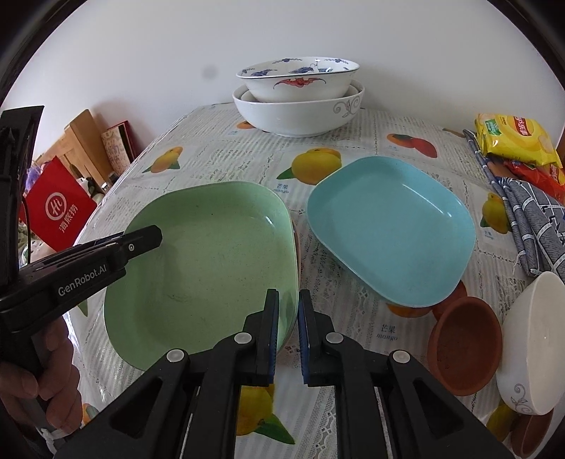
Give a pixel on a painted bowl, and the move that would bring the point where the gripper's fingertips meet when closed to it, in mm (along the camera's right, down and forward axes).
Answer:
[300, 79], offset (14, -219, 68)

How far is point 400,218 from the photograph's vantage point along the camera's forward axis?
184 mm

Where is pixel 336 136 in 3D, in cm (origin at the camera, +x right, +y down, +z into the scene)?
(7.0, -14.7, 27.7)

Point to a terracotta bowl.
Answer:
(466, 346)

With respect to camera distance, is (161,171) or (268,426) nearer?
(268,426)

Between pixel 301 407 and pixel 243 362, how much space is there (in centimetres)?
8.6

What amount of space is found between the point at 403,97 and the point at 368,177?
26.6 centimetres

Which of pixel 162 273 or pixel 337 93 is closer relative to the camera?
pixel 162 273

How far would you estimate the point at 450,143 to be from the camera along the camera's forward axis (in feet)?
0.878

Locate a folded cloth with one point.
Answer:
(526, 219)

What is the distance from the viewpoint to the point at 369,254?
169 mm

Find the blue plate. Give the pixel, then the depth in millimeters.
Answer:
(392, 226), 181 millimeters

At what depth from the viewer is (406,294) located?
143mm

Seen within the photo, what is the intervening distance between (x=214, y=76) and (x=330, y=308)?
0.504 m

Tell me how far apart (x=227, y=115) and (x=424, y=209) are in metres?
0.378

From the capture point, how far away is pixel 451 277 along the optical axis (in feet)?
0.419

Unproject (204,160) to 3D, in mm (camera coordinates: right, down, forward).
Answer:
(-116, -113, 276)

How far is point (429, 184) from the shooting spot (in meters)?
0.180

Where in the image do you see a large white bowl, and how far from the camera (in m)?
(300, 113), 0.220 m

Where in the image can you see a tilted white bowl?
[533,343]

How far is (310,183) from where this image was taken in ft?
0.737

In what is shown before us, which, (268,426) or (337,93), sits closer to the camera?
(268,426)

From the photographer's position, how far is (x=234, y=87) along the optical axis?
378 mm
